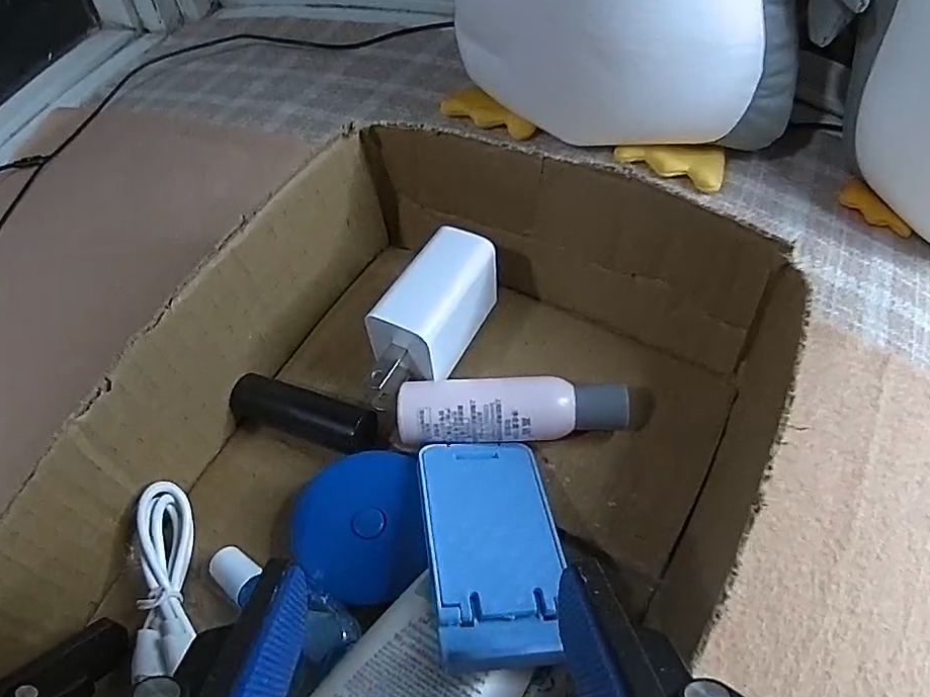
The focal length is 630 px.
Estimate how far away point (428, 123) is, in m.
0.315
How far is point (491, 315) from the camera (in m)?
0.231
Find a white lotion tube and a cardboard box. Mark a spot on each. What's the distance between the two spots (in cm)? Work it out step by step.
White lotion tube: pixel (486, 411), depth ≈ 18.7 cm
Cardboard box: pixel (631, 283), depth ≈ 20.5 cm
Difference in the image plane ≈ 6.9 cm
Depth difference = 20.5 - 18.7 = 1.8 cm
Straight-line distance = √(difference in the image plane² + depth difference²) = √(6.9² + 1.8²) = 7.1 cm
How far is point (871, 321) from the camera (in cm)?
21.7
